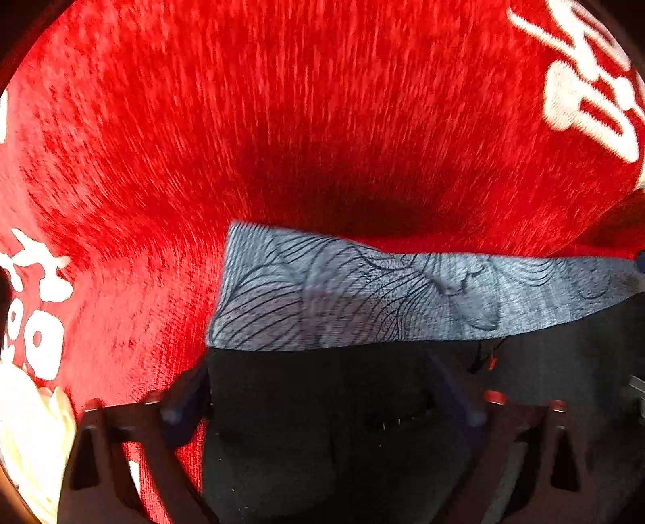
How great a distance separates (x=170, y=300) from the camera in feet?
0.39

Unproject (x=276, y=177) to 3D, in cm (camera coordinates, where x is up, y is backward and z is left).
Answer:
(3.9, -9.4, 2.0)

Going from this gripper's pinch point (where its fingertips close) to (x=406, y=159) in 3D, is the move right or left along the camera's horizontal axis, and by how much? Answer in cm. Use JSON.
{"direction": "right", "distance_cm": 3.3}

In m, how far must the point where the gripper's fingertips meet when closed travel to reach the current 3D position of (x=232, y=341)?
0.05

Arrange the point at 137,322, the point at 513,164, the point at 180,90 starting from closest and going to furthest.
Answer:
1. the point at 180,90
2. the point at 513,164
3. the point at 137,322

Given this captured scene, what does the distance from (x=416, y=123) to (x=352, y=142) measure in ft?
0.08

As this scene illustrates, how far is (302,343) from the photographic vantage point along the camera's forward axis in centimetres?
10.6

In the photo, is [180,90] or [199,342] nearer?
[180,90]

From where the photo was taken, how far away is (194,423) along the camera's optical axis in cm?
7.5

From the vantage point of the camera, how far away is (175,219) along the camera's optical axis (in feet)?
0.35

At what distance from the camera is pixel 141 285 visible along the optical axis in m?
0.12

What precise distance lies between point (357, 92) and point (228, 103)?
43mm

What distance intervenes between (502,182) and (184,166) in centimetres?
14.4

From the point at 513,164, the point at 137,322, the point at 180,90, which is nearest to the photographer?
the point at 180,90

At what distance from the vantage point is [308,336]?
0.352 ft

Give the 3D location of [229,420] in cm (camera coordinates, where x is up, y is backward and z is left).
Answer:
(-6.0, -8.5, 4.0)

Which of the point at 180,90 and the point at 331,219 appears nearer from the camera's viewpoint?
the point at 180,90

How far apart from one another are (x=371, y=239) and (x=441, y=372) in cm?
7.6

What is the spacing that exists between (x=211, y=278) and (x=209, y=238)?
0.02 m

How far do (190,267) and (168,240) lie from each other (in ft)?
0.07

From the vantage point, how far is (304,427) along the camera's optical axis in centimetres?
8.8

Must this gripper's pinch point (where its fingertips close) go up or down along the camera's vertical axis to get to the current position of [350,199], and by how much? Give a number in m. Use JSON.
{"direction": "up", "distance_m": 0.068}

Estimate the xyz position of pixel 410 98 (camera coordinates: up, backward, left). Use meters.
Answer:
(0.061, -0.066, -0.029)

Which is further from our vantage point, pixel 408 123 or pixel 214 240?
pixel 214 240

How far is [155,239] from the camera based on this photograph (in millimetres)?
117

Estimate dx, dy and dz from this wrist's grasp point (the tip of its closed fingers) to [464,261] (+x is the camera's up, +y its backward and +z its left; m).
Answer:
(0.043, -0.006, -0.086)

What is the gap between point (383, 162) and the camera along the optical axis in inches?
3.52
